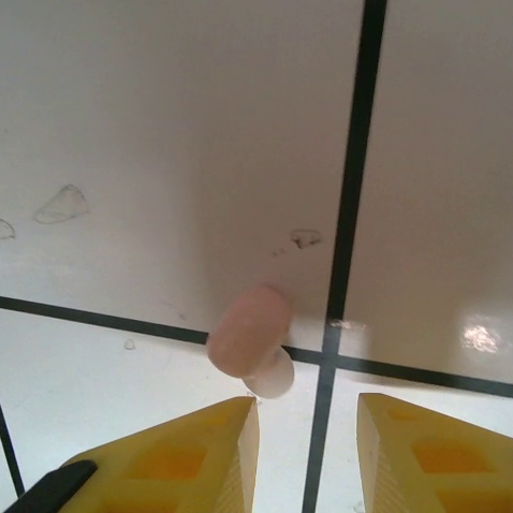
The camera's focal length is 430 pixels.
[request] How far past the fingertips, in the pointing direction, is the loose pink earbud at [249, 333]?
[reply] The loose pink earbud at [249, 333] is 1.0 cm ahead.
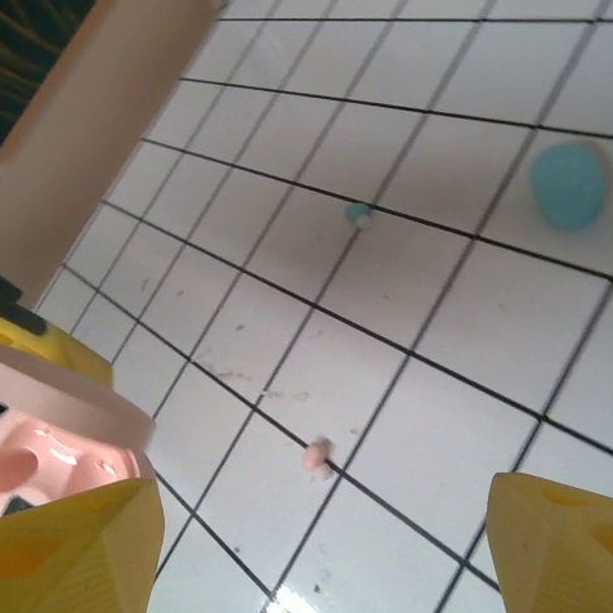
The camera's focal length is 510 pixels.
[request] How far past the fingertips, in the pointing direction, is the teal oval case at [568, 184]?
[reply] The teal oval case at [568, 184] is 27.0 cm ahead.
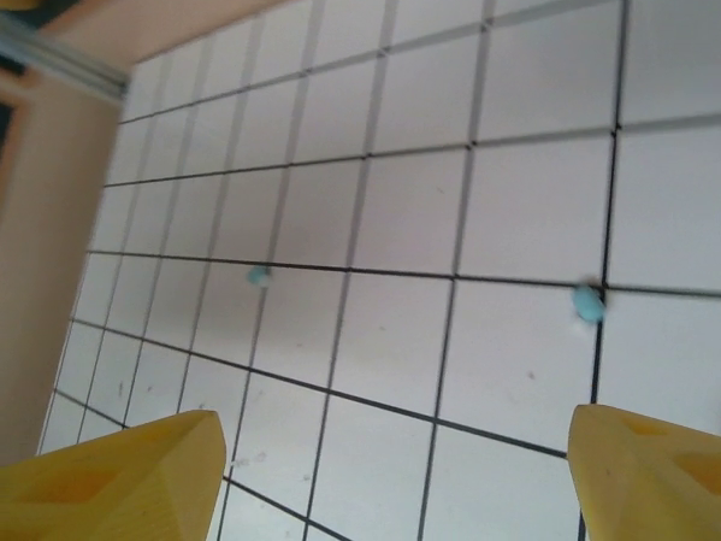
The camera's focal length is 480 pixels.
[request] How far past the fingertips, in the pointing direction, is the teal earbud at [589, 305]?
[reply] The teal earbud at [589, 305] is 16.4 cm ahead.
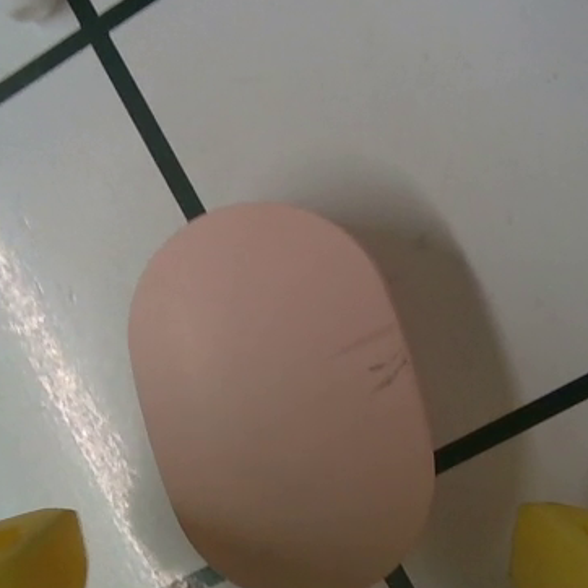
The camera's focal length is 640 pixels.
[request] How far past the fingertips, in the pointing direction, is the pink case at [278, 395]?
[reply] The pink case at [278, 395] is 1.0 cm ahead.
